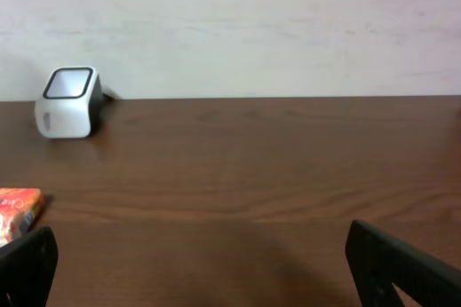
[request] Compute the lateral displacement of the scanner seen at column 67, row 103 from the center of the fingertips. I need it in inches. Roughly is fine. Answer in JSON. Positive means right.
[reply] {"right_in": -8}
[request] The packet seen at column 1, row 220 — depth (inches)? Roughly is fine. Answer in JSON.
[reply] {"estimate_in": 11}
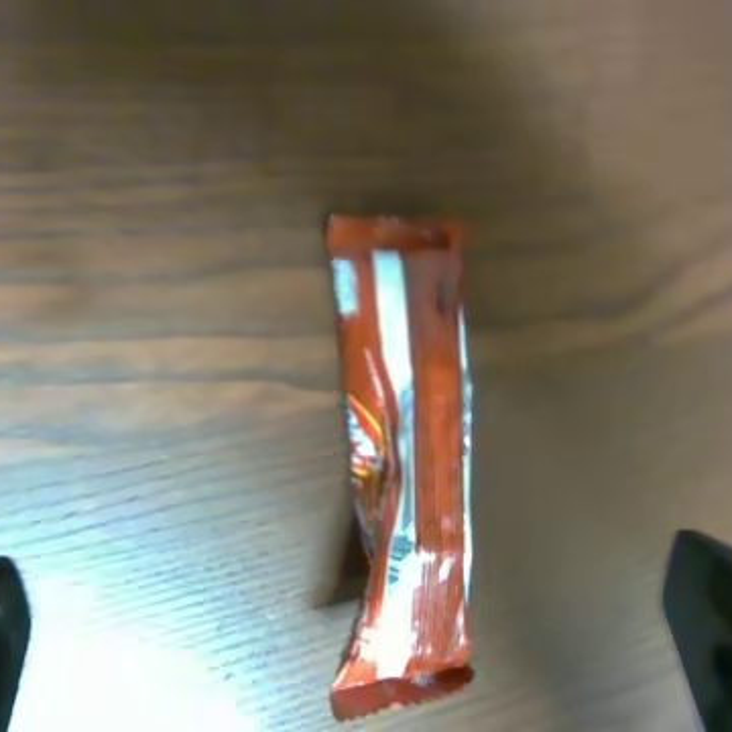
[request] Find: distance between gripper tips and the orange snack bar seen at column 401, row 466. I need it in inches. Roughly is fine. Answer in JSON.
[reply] {"estimate_in": 5}
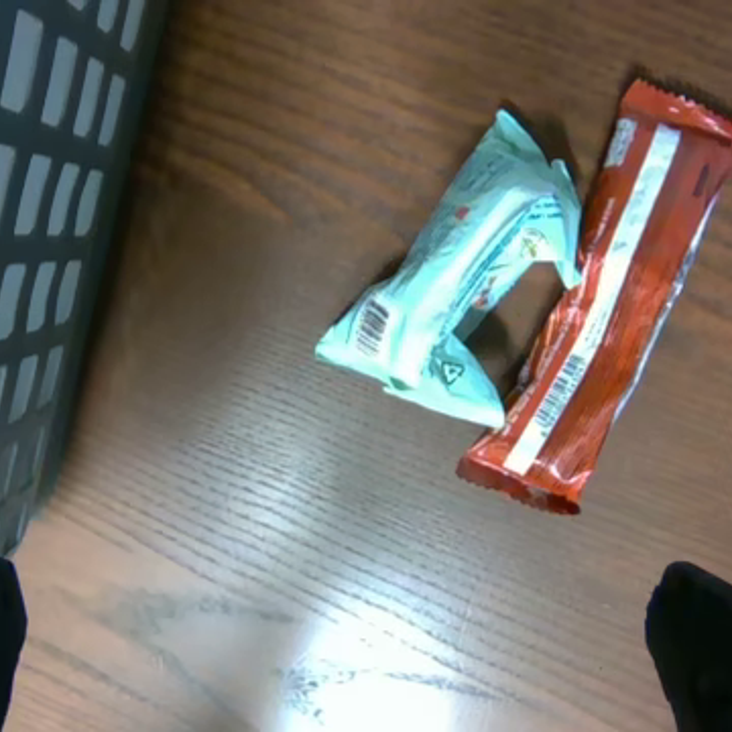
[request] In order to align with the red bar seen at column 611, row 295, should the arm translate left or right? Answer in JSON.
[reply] {"estimate": "right"}
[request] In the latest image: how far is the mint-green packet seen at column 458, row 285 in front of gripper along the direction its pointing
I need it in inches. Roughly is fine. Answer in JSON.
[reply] {"estimate_in": 6}
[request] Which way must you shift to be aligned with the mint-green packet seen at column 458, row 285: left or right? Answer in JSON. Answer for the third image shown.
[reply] {"estimate": "right"}
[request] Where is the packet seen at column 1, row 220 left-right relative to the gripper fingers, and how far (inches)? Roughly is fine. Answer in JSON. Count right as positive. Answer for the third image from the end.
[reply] {"right_in": -8}
